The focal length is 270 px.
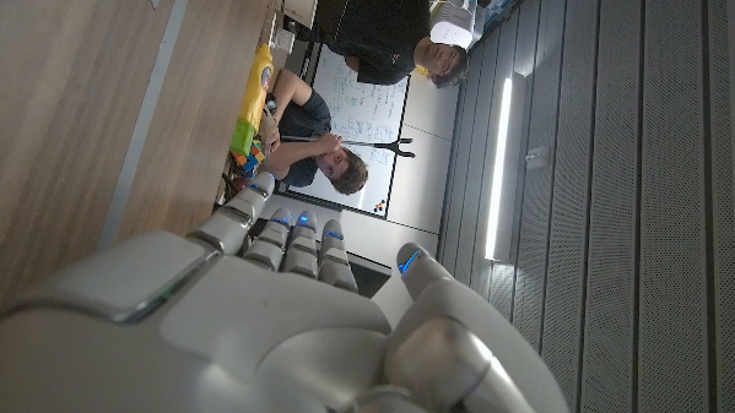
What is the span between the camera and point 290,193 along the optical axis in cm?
206.7

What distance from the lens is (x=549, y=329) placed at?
147.6 centimetres

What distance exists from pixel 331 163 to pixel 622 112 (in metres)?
1.451

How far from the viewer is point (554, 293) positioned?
4.921ft

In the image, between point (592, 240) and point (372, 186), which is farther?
point (372, 186)

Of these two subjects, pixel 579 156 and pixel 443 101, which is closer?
pixel 579 156

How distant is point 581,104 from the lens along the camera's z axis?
1624mm

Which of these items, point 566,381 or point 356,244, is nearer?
point 566,381

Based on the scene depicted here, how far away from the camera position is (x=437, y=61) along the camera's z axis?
1.582m

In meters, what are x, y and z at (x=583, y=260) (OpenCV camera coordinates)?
(1.068, 0.249, 1.405)

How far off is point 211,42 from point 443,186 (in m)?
2.590

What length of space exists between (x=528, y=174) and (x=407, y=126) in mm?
1159

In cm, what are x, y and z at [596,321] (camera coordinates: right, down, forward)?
(103.7, 48.5, 128.5)

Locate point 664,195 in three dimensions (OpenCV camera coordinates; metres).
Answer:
(1.212, -0.041, 1.179)

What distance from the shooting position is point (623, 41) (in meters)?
1.489

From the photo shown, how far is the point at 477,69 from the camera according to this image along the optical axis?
2.721m

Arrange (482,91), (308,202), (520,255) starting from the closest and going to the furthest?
1. (520,255)
2. (308,202)
3. (482,91)

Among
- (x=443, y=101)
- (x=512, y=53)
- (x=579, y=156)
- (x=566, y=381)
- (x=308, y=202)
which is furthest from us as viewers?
(x=443, y=101)

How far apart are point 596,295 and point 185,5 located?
171.5 cm

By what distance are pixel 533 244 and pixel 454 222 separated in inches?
32.18

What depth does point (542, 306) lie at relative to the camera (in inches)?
60.43

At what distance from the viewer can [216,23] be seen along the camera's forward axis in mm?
290

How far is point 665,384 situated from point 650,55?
4.305 ft
